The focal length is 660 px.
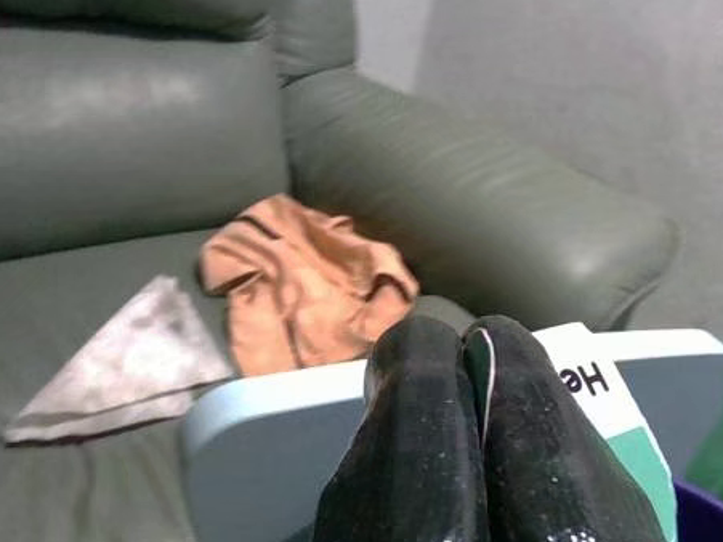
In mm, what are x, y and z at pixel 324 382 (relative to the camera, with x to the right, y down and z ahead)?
(-17, 54, 311)

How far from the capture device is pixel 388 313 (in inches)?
28.23

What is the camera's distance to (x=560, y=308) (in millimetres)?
671

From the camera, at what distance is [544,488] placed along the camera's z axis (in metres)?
0.059

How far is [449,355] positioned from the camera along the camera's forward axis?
0.082m

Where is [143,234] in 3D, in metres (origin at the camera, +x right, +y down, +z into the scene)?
(-0.270, -0.044, 0.831)

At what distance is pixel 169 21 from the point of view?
84.1 cm

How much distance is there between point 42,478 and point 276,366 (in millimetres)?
222

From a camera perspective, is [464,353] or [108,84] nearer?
[464,353]

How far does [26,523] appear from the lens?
1.479 feet

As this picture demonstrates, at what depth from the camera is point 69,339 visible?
62.0cm

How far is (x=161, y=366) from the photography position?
0.607m

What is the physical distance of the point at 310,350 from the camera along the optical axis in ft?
2.172

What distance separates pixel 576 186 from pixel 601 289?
180mm

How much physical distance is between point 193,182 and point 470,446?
0.818 meters

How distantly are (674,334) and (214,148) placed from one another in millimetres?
623

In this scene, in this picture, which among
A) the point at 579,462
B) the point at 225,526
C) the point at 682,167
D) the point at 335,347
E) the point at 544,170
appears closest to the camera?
the point at 579,462

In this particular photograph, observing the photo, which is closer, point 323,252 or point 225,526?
point 225,526

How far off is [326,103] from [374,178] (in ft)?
0.512

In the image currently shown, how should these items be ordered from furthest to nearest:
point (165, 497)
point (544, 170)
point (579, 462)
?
point (544, 170) > point (165, 497) > point (579, 462)

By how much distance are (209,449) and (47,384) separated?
1.083ft

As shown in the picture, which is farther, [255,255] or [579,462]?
[255,255]

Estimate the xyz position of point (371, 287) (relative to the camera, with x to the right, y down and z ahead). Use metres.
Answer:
(0.012, 0.020, 0.740)
